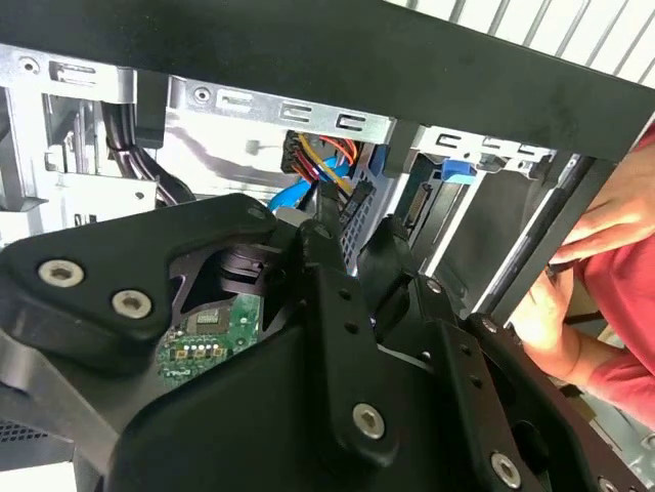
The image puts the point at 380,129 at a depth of 16.1 centimeters.
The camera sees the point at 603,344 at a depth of 71.6 centimeters.
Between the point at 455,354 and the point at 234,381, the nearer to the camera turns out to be the point at 234,381.
